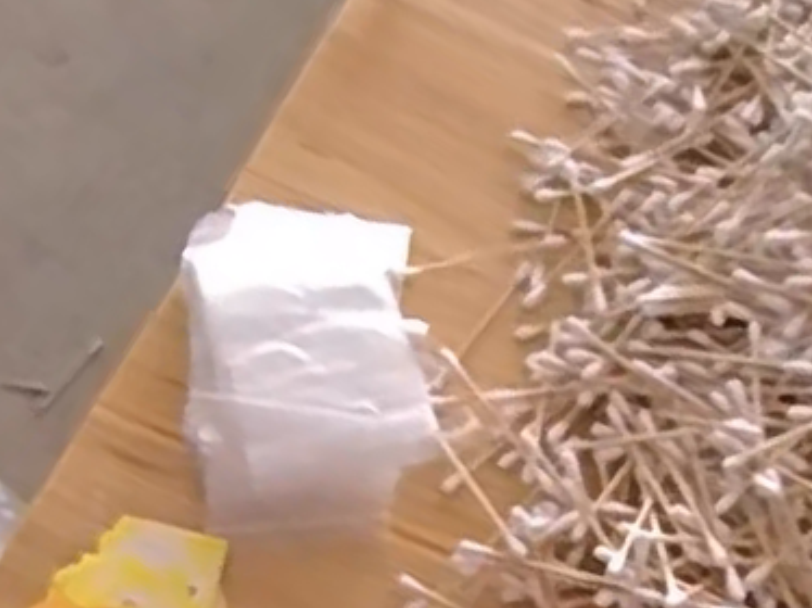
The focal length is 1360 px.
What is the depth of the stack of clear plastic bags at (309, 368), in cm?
48.9
